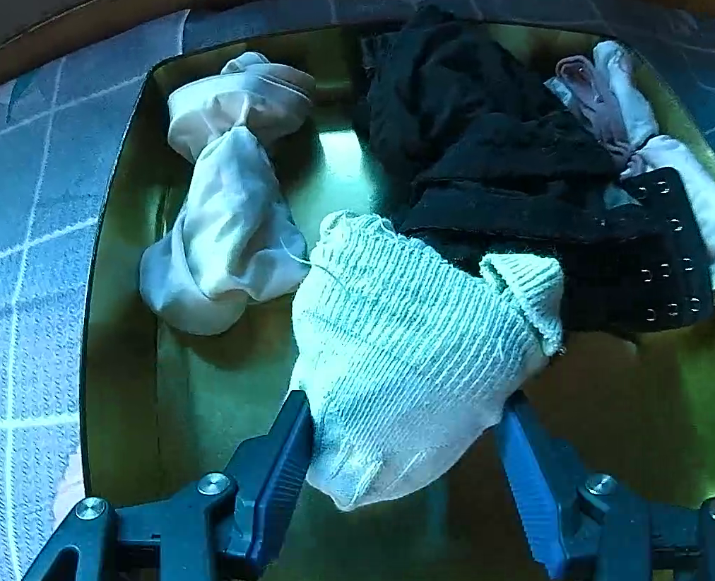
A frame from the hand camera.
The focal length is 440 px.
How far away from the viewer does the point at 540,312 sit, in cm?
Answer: Roughly 10.1cm.
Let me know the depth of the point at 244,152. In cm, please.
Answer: Estimated at 17.8cm.
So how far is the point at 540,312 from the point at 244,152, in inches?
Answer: Estimated: 5.5in.
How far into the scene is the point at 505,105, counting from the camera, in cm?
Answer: The point at 505,105 sits about 17.2cm away.
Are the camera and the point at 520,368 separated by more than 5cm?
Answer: Yep.
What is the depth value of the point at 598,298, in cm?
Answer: Roughly 16.4cm from the viewpoint.
